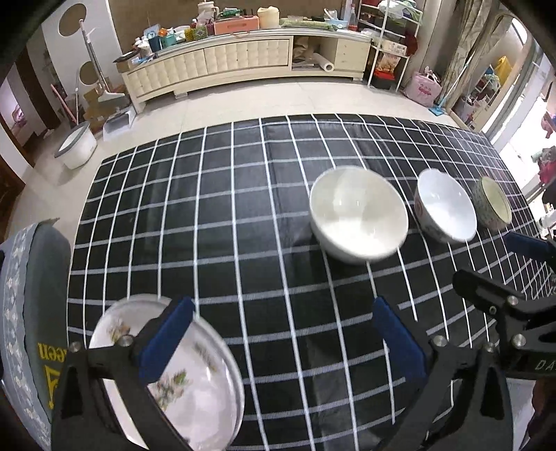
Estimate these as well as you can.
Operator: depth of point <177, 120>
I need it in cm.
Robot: about 103.2 centimeters
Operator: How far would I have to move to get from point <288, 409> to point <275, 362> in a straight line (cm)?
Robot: about 6.0 centimeters
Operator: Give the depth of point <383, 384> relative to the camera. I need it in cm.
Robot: about 17.6 centimeters
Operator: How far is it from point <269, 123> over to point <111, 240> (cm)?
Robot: about 32.8 centimeters
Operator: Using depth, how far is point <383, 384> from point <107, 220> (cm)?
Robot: about 45.0 centimeters
